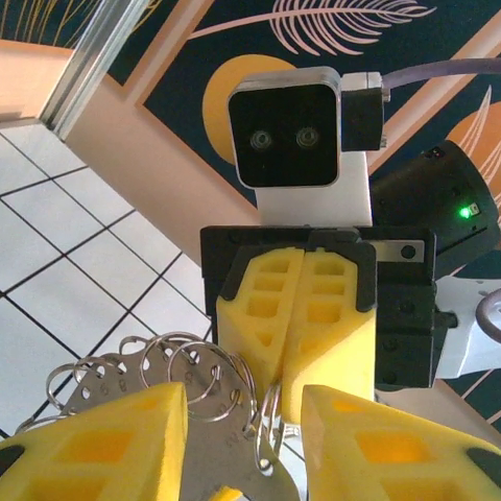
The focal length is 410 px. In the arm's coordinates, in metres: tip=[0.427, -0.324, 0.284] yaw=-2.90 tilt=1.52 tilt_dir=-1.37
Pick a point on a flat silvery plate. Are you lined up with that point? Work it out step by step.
Flat silvery plate: pixel (218, 459)
Where the gripper would land if it went straight down: below the image
Gap right in the image: about 0.012 m
Gap up in the image: about 0.004 m
Image right, in the arm's axes = (cos(yaw), sin(yaw)) = (cos(-2.90), sin(-2.90)) = (-0.971, -0.239)
Image up, in the arm's axes = (-sin(yaw), cos(yaw)) = (0.239, -0.971)
Move = gap right * image right + gap up * image up = 0.012 * (-0.971, -0.239) + 0.004 * (0.239, -0.971) = (-0.011, -0.007) m
Target = tip + move = (0.427, -0.324) + (-0.011, -0.007) = (0.416, -0.331) m
Distance to move = sqrt((-0.011)^2 + (-0.007)^2) = 0.013 m
Lined up (within 0.02 m)? 0.013 < 0.02, so yes
